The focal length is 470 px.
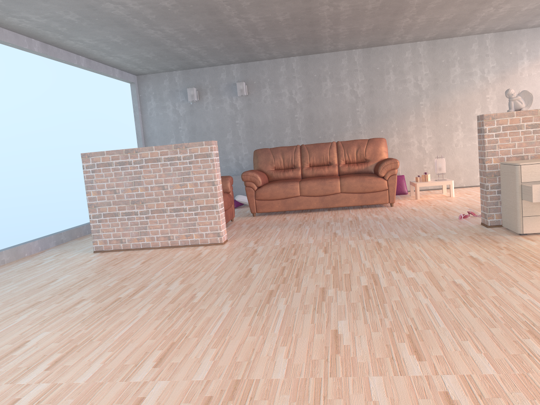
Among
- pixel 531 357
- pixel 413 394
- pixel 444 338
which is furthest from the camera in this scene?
pixel 444 338

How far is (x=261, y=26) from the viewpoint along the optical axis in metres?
5.90

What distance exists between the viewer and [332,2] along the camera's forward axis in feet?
17.0

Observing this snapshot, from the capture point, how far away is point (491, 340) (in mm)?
2012

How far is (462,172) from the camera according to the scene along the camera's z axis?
7.86m

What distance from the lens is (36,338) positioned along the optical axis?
8.35ft

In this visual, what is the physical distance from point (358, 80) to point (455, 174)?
2283 millimetres

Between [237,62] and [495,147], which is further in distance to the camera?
[237,62]

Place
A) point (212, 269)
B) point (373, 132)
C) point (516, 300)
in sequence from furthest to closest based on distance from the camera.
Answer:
point (373, 132), point (212, 269), point (516, 300)

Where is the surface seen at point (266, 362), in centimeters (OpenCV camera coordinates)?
(-1, 68, 200)

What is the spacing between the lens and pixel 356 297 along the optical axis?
274 cm

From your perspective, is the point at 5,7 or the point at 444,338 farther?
the point at 5,7

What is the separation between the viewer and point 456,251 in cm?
362

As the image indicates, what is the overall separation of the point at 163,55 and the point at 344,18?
2.77m

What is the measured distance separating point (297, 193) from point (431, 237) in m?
2.59

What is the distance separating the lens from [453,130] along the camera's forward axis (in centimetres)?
780

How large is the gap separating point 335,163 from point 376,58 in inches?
83.2

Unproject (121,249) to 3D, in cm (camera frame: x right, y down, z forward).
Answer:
(-157, 50, 492)

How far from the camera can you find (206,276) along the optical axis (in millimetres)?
3545

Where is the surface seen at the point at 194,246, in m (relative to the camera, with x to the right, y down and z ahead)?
(-0.77, 0.45, 4.80)

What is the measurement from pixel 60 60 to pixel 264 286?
4.70 meters

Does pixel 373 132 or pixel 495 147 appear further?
pixel 373 132

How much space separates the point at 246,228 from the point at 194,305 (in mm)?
2863
